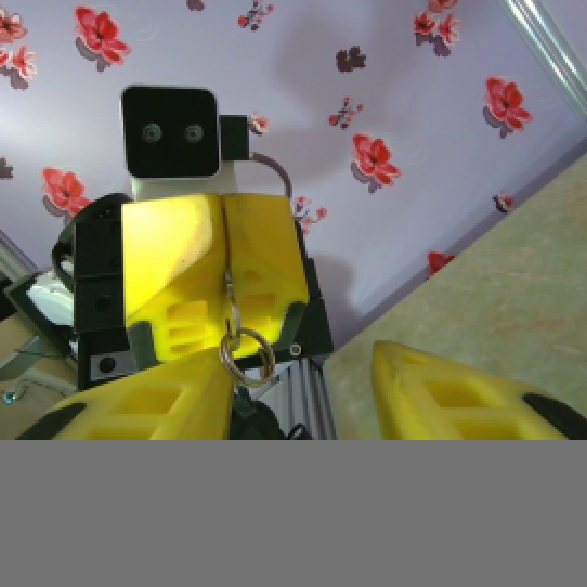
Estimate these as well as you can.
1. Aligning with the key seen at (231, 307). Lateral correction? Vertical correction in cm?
Go 1.8 centimetres left and 1.4 centimetres up.
